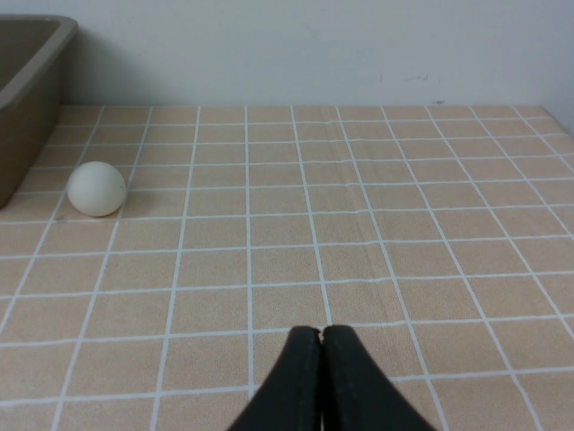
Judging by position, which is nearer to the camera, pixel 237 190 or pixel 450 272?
pixel 450 272

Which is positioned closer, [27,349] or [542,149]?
[27,349]

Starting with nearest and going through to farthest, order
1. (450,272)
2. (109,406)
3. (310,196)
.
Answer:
1. (109,406)
2. (450,272)
3. (310,196)

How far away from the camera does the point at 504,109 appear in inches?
22.04

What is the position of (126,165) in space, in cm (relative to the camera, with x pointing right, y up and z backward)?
(-13.9, 4.3, -47.7)

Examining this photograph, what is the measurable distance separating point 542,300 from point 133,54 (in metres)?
0.430

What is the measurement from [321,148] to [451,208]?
136mm

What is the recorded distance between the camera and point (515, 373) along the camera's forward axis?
0.968 ft

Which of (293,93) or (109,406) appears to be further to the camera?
(293,93)

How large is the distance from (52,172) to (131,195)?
0.081 meters

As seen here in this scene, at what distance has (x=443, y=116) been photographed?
21.61 inches

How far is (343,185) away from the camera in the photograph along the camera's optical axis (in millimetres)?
449

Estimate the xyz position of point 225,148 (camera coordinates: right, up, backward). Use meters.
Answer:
(-0.057, 0.061, -0.501)

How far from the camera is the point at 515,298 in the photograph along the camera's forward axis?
342mm

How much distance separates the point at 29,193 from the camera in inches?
17.40

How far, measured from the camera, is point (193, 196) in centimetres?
43.9

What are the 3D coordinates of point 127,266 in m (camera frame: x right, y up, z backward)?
(-0.108, -0.034, -0.372)

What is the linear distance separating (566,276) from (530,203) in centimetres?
8.4

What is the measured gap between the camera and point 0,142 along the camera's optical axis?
37.8 cm

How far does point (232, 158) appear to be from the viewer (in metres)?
0.487

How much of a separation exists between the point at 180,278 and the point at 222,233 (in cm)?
5.3

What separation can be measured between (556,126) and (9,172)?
486 millimetres

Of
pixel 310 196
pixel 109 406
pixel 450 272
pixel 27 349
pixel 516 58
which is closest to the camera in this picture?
pixel 109 406
